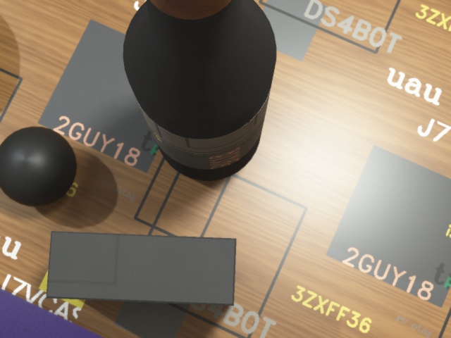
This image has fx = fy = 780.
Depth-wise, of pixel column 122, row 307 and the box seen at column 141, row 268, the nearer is the box seen at column 141, row 268.
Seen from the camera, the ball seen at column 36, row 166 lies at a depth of 0.394 metres.
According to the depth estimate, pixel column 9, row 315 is 1.354 metres from the camera.
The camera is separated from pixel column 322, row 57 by 0.447 metres.
